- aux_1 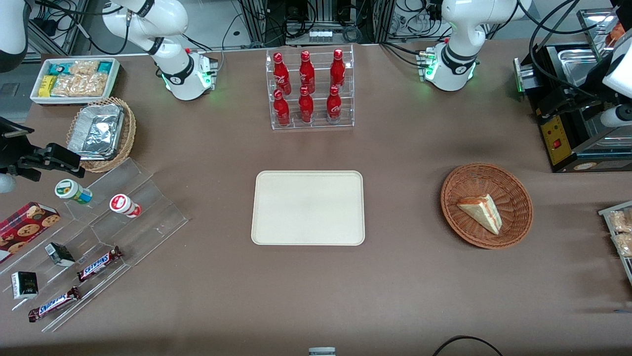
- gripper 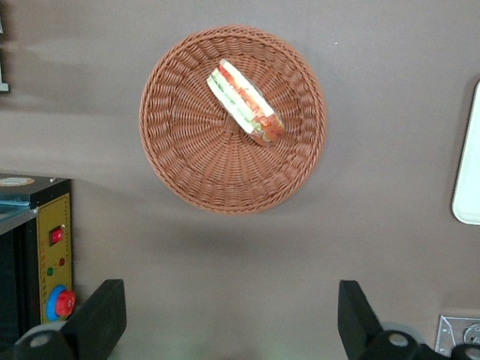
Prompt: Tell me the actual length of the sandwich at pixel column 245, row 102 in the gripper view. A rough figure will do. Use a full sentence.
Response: The real-world length of the sandwich at pixel column 245, row 102 in the gripper view comes to approximately 15 cm.

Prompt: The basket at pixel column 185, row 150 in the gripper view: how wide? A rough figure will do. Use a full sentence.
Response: The basket at pixel column 185, row 150 in the gripper view is roughly 30 cm across.

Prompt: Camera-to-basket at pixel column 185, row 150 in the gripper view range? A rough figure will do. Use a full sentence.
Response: The z-distance from the camera to the basket at pixel column 185, row 150 in the gripper view is 62 cm.

